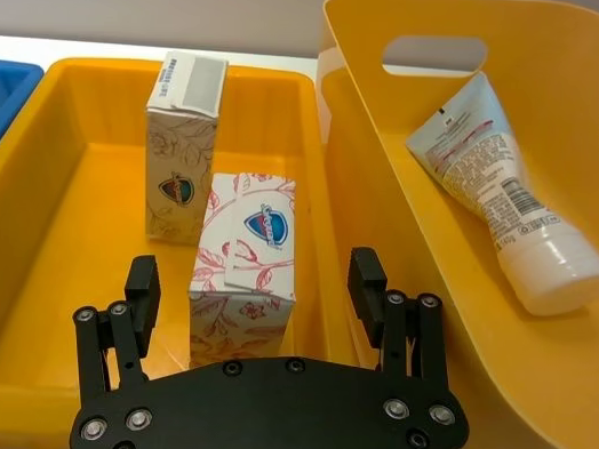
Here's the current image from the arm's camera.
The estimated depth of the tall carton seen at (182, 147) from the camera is 22.5 cm.
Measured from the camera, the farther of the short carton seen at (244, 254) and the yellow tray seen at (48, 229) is the yellow tray.
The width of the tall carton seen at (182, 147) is 3.3 cm.
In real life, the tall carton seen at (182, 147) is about 11.2 cm long.
